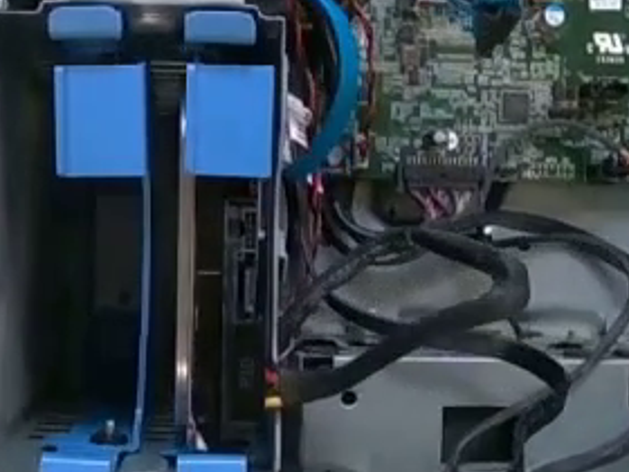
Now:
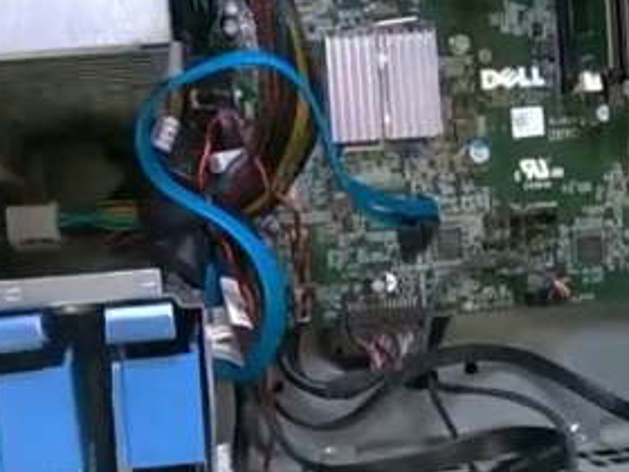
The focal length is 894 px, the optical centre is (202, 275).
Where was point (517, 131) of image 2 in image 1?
[594, 3]
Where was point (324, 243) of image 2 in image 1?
[389, 94]
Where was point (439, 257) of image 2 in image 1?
[503, 121]
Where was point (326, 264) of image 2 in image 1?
[389, 115]
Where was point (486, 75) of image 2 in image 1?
out of view
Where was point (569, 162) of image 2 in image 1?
out of view
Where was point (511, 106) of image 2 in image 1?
out of view
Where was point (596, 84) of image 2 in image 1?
out of view
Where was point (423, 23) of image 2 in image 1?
out of view
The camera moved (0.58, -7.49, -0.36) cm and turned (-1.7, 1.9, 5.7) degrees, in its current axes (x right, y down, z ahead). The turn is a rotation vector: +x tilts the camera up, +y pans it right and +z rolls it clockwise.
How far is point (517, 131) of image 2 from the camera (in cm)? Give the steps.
In image 1: (594, 3)
Lens distortion: small
Corrected for the turn = (594, 3) rotated by (1.7, -1.9, -5.7) degrees = (533, -59)
Shift in y = -59 - 131 = -190 px
Pixels from centre = -59 - 275 = -334 px
Depth = (focal length * move down - pixels from centre * move ahead) / shift = (894 * (-7.49) - (-334) * (-0.36)) / (-190) = (-6696.06 - 120.24) / (-190) = -6816.3 / (-190) = 35.9 cm
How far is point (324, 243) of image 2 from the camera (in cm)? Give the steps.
In image 1: (389, 94)
Lens distortion: small
Corrected for the turn = (389, 94) rotated by (1.7, -1.9, -5.7) degrees = (339, 51)
Shift in y = 51 - 243 = -192 px
Pixels from centre = 51 - 275 = -224 px
Depth = (focal length * move down - pixels from centre * move ahead) / shift = (894 * (-7.49) - (-224) * (-0.36)) / (-192) = (-6696.06 - 80.64) / (-192) = -6776.7 / (-192) = 35.3 cm
